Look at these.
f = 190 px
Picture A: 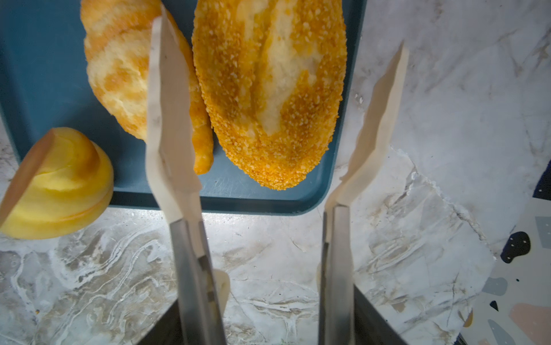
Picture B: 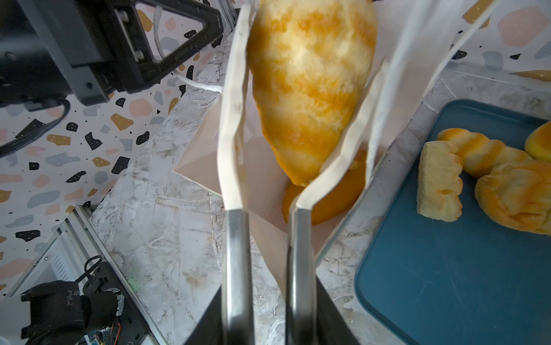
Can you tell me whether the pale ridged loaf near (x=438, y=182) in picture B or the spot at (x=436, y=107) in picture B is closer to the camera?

pale ridged loaf near (x=438, y=182) in picture B

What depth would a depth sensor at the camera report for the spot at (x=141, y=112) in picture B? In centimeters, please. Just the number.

58.5

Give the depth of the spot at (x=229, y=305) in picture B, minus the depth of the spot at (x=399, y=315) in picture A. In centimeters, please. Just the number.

-19.8

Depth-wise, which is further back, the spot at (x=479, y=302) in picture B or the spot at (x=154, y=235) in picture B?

spot at (x=154, y=235) in picture B

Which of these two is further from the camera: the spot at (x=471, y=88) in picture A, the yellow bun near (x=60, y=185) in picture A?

spot at (x=471, y=88) in picture A

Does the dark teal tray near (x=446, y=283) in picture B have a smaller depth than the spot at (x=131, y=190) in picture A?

No.

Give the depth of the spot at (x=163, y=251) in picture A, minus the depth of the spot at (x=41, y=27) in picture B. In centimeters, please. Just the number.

11.9

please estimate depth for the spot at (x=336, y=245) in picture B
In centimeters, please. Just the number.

33.3

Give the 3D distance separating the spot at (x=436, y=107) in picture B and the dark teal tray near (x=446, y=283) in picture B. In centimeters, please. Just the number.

28.5

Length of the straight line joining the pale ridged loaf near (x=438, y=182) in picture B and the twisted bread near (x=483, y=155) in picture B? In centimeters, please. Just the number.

8.6

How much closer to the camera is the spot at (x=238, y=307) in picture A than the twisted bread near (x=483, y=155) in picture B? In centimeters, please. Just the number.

4.1

